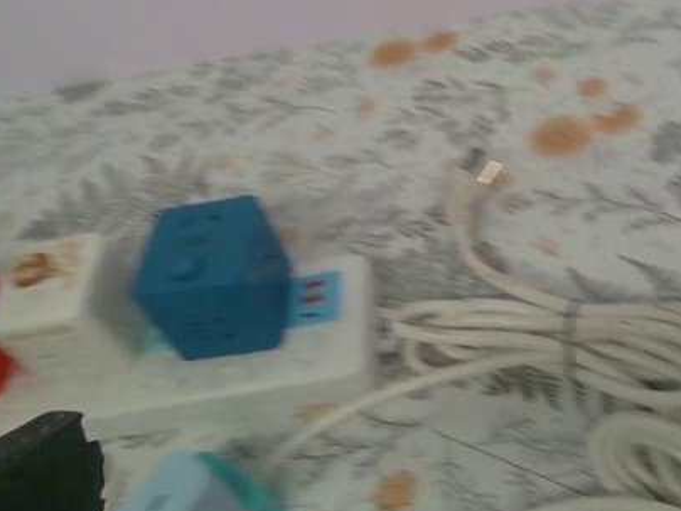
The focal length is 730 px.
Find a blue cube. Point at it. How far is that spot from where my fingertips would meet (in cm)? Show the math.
Where the fingertips would meet: pixel (445, 449), depth ≈ 9.5 cm
Blue cube: pixel (211, 277), depth ≈ 34.2 cm
Forward = object depth - fingertip depth = 34.2 - 9.5 = 24.7 cm
Right of the fingertips ≈ -10.6 cm
Down from the fingertips ≈ 0.6 cm
Distance = √(forward² + right² + down²) = √(24.7² + (-10.6)² + 0.6²) = 26.9 cm
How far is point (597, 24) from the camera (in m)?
0.56
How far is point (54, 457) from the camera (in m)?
0.09
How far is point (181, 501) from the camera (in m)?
0.29
